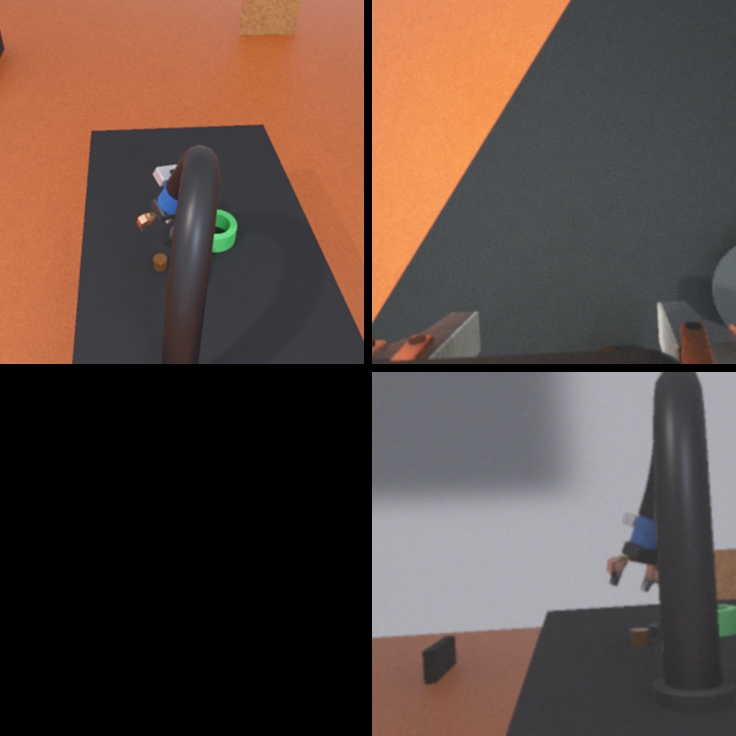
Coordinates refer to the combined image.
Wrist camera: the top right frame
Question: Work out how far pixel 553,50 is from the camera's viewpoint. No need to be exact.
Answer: about 30 cm

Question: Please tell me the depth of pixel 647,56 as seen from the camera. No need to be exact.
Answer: about 25 cm

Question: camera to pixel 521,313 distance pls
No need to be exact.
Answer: about 23 cm

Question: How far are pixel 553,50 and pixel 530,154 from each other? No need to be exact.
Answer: about 11 cm

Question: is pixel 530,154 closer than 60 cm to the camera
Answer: yes

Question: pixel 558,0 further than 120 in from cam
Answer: no

